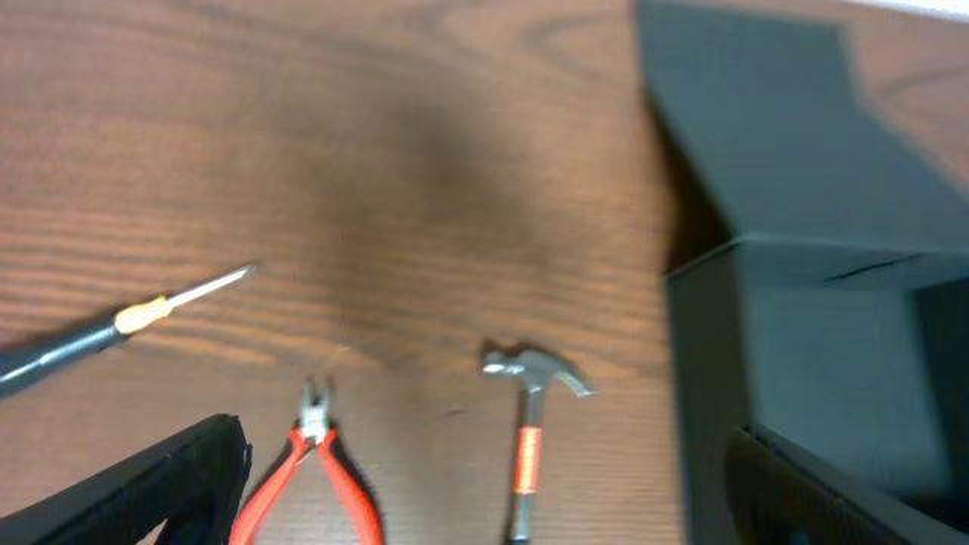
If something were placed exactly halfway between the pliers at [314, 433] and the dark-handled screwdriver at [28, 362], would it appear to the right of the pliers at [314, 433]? No.
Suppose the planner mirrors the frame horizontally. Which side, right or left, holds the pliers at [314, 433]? Right.
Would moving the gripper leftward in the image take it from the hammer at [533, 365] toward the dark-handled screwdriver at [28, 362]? Yes.
